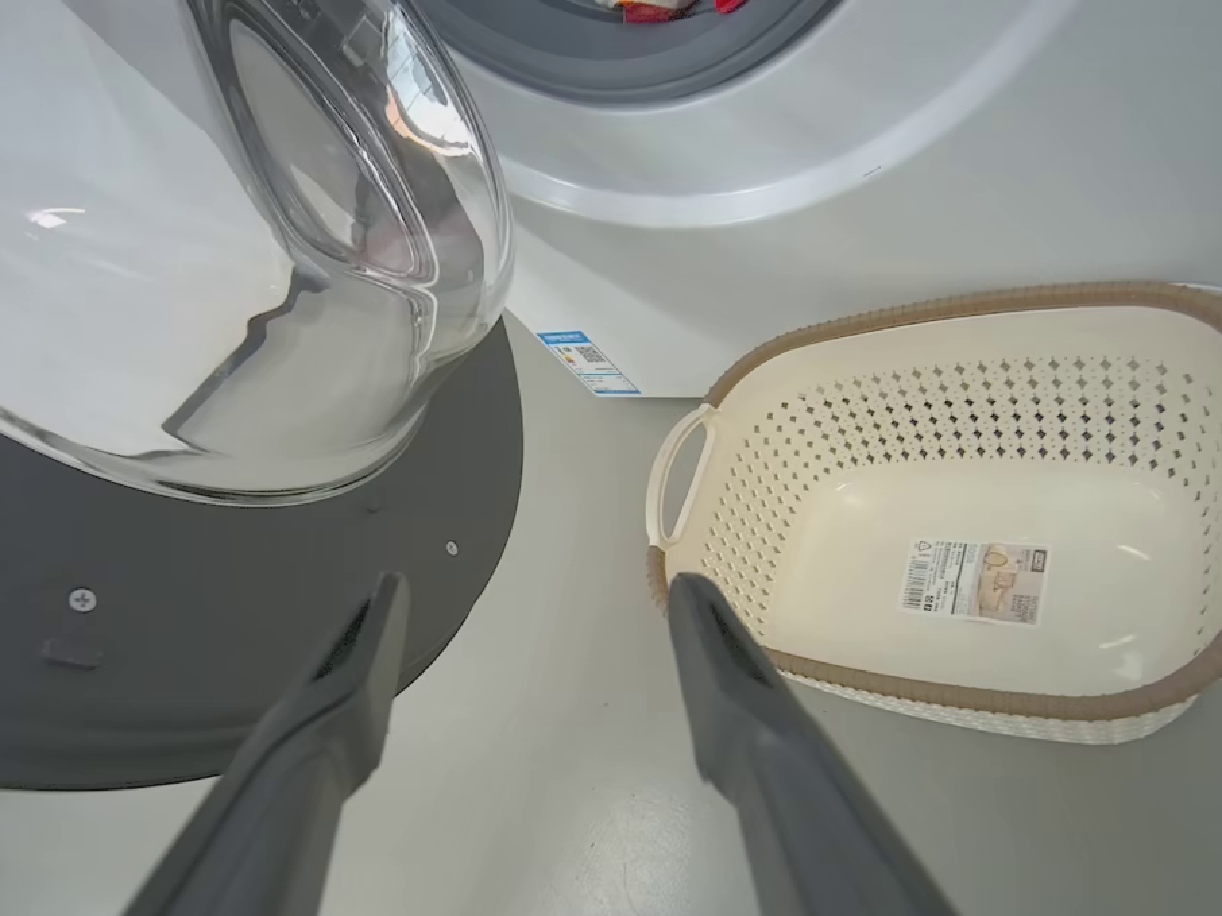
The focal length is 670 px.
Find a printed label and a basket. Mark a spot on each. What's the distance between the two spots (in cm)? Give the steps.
Printed label: pixel (969, 578), depth ≈ 43.5 cm
Basket: pixel (1010, 453), depth ≈ 44.4 cm
Difference in the image plane ≈ 9.0 cm
Depth difference = 44.4 - 43.5 = 0.9 cm
Distance = √(difference in the image plane² + depth difference²) = √(9.0² + 0.9²) = 9.0 cm
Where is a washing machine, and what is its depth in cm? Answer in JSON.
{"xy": [795, 163], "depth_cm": 38.5}
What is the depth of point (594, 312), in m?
0.605
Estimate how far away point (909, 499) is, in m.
0.489
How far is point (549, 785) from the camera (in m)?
0.565
